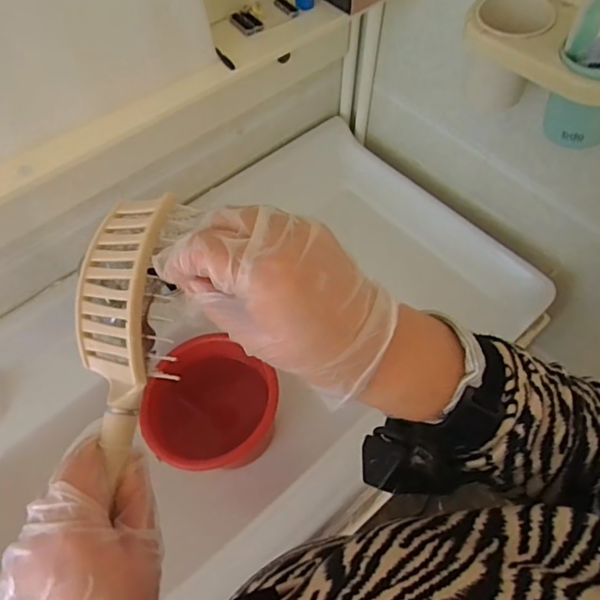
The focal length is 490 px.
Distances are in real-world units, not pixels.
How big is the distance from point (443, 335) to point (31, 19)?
1.385ft

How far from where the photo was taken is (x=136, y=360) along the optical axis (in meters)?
0.282

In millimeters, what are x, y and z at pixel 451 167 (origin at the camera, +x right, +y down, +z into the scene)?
(244, -214, 797)

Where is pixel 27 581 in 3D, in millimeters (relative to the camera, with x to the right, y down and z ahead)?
(-145, 150, 260)

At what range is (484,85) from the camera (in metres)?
0.571

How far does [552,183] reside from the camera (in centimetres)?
67.1

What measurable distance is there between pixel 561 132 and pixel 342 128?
428 mm

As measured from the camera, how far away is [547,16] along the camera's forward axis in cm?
50.8

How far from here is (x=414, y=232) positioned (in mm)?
816

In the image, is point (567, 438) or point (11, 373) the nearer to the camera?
point (567, 438)

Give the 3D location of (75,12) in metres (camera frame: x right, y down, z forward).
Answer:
(-0.198, -0.253, 0.433)

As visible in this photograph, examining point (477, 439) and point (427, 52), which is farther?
point (427, 52)

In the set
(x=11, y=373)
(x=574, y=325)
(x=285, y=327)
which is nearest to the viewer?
(x=285, y=327)

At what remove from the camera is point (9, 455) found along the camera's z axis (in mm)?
665

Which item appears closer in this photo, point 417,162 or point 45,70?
point 45,70

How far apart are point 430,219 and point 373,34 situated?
29.4 centimetres

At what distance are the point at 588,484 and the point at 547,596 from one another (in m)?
0.105

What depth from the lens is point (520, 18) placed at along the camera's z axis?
51.7 cm

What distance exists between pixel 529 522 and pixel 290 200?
0.713 metres

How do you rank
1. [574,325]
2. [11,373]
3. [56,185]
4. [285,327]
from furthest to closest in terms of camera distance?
[574,325] → [11,373] → [56,185] → [285,327]

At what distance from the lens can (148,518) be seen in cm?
29.7

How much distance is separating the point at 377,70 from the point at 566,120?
361mm

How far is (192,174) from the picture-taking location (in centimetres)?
74.4
